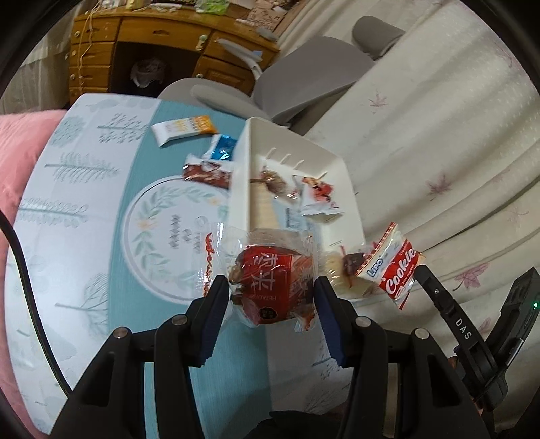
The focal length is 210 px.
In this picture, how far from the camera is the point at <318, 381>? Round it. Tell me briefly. Around 0.30 m.
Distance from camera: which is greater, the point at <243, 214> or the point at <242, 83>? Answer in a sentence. I'd go with the point at <242, 83>.
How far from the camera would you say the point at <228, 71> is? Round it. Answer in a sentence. It's 0.84 m away.
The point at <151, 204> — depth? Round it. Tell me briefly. Somewhere near 0.28 m.
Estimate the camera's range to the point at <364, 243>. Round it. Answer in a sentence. It's 0.36 m away.
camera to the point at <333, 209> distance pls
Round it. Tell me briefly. Somewhere near 0.41 m.
